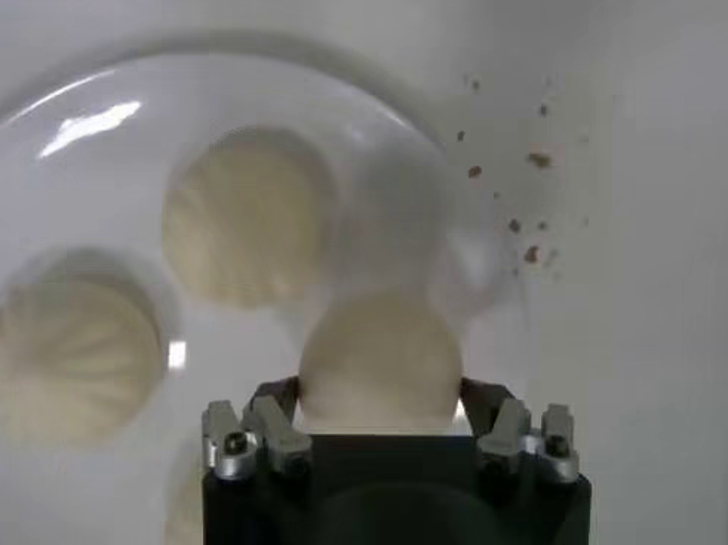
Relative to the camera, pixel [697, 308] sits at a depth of thirteen inches.
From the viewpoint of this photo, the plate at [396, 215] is eleven inches away.
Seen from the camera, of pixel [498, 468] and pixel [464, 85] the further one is pixel [464, 85].
